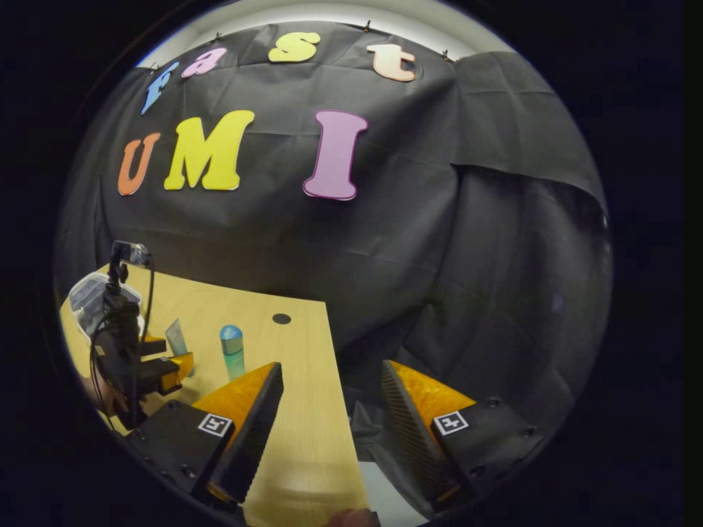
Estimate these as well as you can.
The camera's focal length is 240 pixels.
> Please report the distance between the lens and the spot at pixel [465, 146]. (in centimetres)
78.4 centimetres.
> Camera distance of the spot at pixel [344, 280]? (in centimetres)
Somewhere near 87.7 centimetres.
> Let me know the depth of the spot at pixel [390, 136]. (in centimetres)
Roughly 72.4 centimetres from the viewpoint.
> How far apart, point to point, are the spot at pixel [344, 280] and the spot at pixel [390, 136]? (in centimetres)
The distance is about 61.7 centimetres.
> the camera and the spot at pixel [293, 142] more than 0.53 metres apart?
yes
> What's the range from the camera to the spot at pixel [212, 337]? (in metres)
Its depth is about 0.526 metres.
